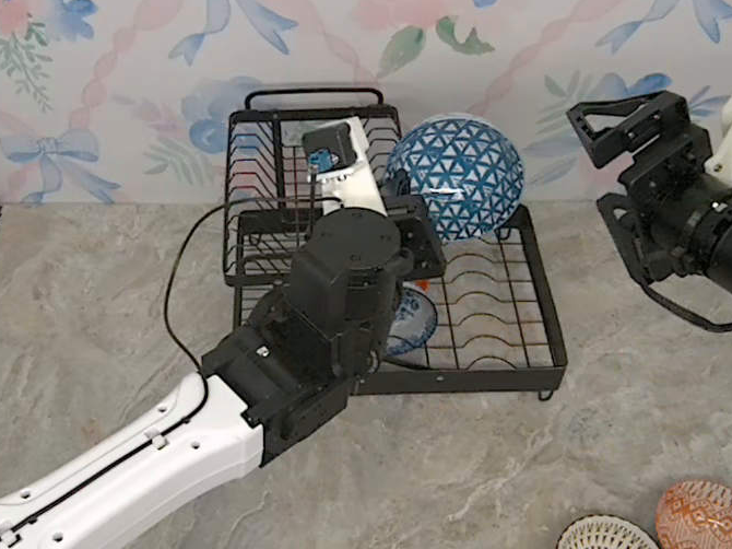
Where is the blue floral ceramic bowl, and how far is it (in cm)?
(413, 320), 105.2 cm
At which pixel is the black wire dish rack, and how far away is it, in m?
(497, 327), 1.086 m
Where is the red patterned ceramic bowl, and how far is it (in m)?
(716, 534), 0.900 m
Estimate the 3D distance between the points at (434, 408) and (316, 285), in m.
0.552
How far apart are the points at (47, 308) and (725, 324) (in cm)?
86.6
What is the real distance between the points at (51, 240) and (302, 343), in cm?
75.3
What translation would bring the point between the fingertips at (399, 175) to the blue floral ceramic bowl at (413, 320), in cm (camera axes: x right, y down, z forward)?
4.8, 13.8, 34.2
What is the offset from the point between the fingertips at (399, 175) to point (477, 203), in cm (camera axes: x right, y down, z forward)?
7.0, 2.4, 0.6
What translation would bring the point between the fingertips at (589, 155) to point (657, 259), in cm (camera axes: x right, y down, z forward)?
2.9, 8.3, -5.9
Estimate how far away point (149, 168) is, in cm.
120.5
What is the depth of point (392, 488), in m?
0.950
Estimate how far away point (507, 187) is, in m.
0.694
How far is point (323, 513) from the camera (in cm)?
93.0
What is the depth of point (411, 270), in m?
0.649
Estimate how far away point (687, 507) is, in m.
0.905
